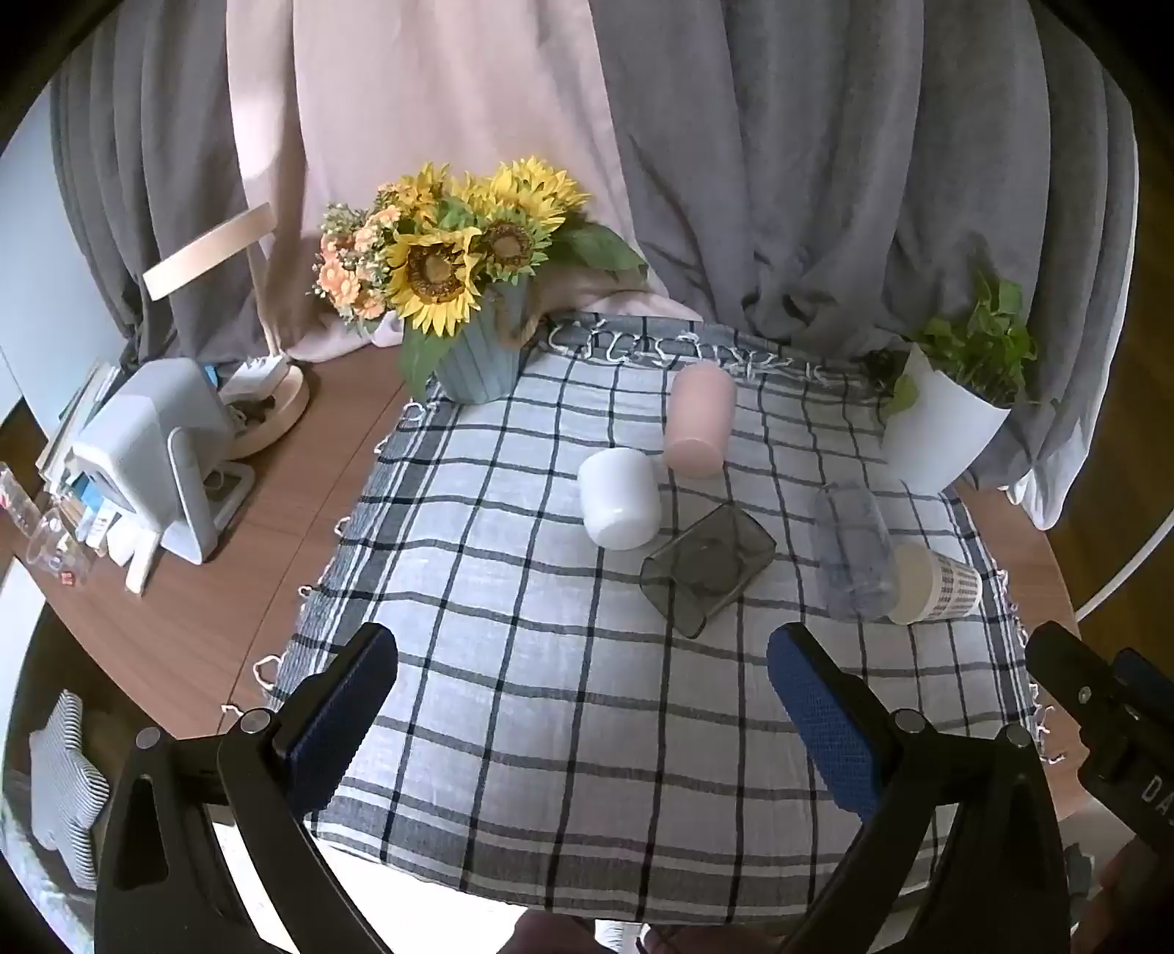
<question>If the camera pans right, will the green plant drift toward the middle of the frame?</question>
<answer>yes</answer>
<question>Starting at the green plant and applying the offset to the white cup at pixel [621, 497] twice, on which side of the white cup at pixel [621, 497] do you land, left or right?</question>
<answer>left</answer>
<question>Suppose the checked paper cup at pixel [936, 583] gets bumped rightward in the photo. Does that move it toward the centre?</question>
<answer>no</answer>
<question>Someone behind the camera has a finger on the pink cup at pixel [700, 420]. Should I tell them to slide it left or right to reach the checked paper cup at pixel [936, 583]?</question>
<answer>right</answer>
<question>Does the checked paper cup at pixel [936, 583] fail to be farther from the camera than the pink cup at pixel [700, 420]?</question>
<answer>yes</answer>
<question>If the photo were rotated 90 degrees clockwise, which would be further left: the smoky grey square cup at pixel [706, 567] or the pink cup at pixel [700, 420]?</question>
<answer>the smoky grey square cup</answer>
